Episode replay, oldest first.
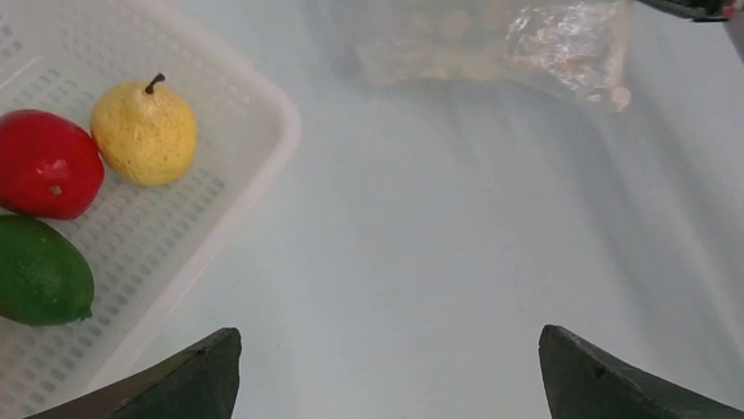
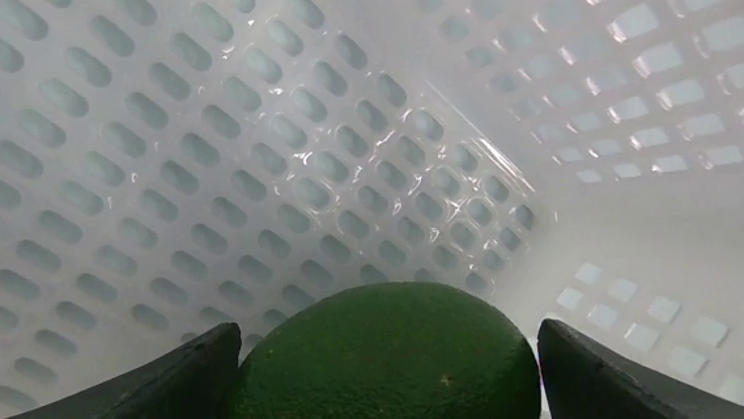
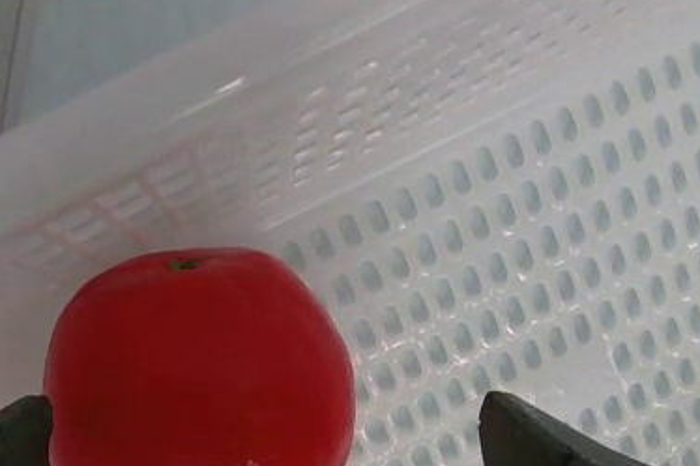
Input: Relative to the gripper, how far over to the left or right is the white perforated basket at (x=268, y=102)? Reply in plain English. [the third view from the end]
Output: The sideways correction needed to align the end effector with the white perforated basket at (x=268, y=102) is 8.5 cm to the left.
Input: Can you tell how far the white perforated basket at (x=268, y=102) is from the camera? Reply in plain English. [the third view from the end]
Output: The camera sees the white perforated basket at (x=268, y=102) at a depth of 35.7 cm.
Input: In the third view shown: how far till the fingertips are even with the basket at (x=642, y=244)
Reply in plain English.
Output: The forward distance from the fingertips along the gripper's axis to the basket at (x=642, y=244) is 8.7 cm.
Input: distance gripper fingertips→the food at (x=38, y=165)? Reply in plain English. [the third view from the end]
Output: The Euclidean distance from the gripper fingertips to the food at (x=38, y=165) is 30.0 cm.
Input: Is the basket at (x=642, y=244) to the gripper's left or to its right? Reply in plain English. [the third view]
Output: With respect to the fingers, the basket at (x=642, y=244) is located on the right.
